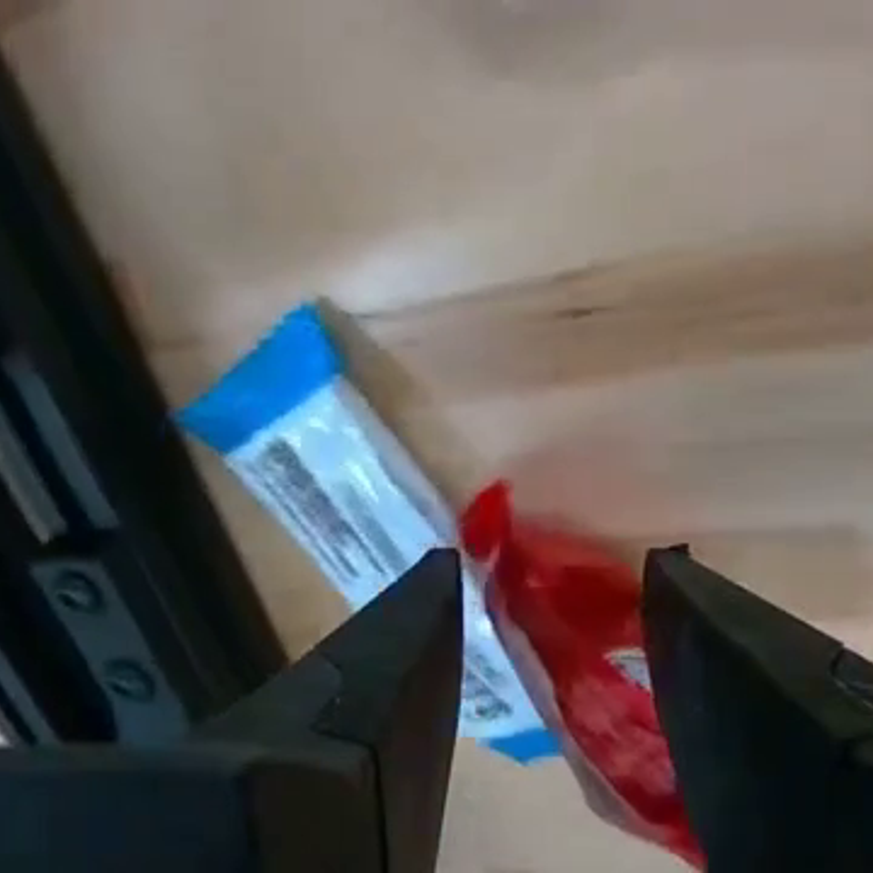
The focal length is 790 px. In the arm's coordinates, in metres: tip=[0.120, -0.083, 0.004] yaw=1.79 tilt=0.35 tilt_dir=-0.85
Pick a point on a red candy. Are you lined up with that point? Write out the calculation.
Red candy: at (575, 668)
Where the gripper would land: (589, 489)
Offset right in the image ≈ 0.003 m
Offset up in the image ≈ -0.020 m
Image right, in the arm's axes = (cos(yaw), sin(yaw)) = (cos(1.79), sin(1.79)) = (-0.217, 0.976)
Image up, in the arm's axes = (-sin(yaw), cos(yaw)) = (-0.976, -0.217)
Move = offset right × image right + offset up × image up = 0.003 × (-0.217, 0.976) + (-0.020) × (-0.976, -0.217) = (0.019, 0.007) m
New position = tip + move = (0.120, -0.083) + (0.019, 0.007) = (0.139, -0.076) m
Length of the move = √(0.019² + 0.007²) = 0.02025 m
Lined up (within 0.02 m)? 0.02025 ≥ 0.02, so no
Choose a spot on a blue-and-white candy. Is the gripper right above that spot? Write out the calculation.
Blue-and-white candy: at (328, 495)
Where the gripper would land: (589, 489)
Offset right in the image ≈ -0.045 m
Offset up in the image ≈ -0.005 m
Image right, in the arm's axes = (cos(yaw), sin(yaw)) = (cos(1.79), sin(1.79)) = (-0.217, 0.976)
Image up, in the arm's axes = (-sin(yaw), cos(yaw)) = (-0.976, -0.217)
Move = offset right × image right + offset up × image up = -0.045 × (-0.217, 0.976) + (-0.005) × (-0.976, -0.217) = (0.015, -0.043) m
New position = tip + move = (0.120, -0.083) + (0.015, -0.043) = (0.135, -0.126) m
Length of the move = √(0.015² + (-0.043)²) = 0.046 m
Lined up (within 0.02 m)? 0.046 ≥ 0.02, so no
